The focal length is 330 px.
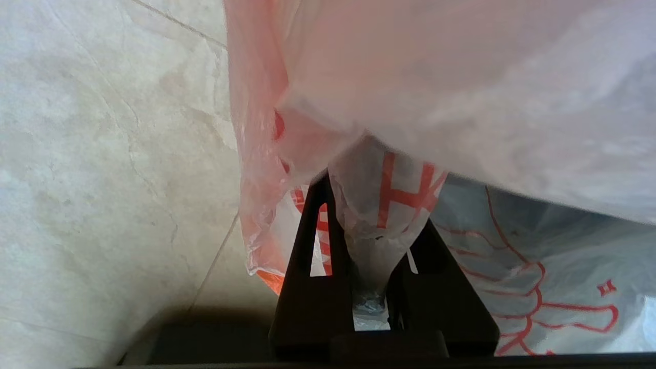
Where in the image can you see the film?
(378, 204)

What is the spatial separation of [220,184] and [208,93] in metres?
0.117

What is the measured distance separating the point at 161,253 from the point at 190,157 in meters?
0.176

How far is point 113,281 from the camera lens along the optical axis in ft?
1.686

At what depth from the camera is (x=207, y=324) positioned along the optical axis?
0.522 metres

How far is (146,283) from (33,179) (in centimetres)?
21.0

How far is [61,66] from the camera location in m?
0.333

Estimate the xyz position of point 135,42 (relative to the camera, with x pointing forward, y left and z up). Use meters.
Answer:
(0.321, 0.188, 0.143)

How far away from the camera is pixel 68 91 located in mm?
348

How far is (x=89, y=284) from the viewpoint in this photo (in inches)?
20.38

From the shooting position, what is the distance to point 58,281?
512 mm

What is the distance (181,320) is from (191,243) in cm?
18.9

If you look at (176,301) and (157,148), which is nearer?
(157,148)

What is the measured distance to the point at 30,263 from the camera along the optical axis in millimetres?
489

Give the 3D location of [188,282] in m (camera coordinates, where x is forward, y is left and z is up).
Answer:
(0.517, 0.218, -0.145)

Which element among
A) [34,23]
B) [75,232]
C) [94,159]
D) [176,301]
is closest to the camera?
[34,23]

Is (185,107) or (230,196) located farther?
(230,196)

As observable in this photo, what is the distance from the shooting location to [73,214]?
438 millimetres
